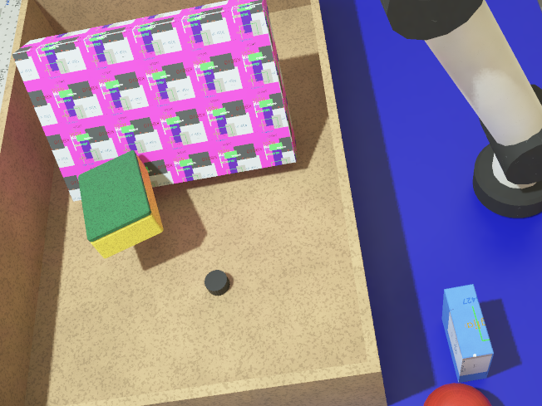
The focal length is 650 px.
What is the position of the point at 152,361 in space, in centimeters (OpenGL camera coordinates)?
(-13.0, -17.4, -71.1)

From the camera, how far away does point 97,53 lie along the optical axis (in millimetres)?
720

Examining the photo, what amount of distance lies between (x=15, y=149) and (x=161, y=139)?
0.596ft

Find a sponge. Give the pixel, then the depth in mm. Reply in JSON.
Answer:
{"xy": [119, 204], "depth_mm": 707}

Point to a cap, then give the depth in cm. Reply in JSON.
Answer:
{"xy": [217, 282], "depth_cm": 72.9}

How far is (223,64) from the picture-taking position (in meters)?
0.721

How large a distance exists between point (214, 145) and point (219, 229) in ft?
0.332

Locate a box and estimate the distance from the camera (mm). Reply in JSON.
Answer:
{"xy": [466, 333], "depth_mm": 580}

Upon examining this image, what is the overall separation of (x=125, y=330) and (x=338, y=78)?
1.405ft

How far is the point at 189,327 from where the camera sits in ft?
2.372

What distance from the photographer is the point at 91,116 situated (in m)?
0.757

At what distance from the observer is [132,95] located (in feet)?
2.435

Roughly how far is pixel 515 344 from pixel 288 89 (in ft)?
1.440

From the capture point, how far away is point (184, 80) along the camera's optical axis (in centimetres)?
73.2

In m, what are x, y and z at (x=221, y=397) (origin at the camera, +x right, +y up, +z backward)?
(-0.043, -0.170, -0.563)

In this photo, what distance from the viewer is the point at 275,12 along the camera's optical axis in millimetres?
959

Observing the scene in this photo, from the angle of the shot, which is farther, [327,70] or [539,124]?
[327,70]

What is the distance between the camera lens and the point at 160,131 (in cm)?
76.3

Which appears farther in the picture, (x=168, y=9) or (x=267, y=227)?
(x=168, y=9)
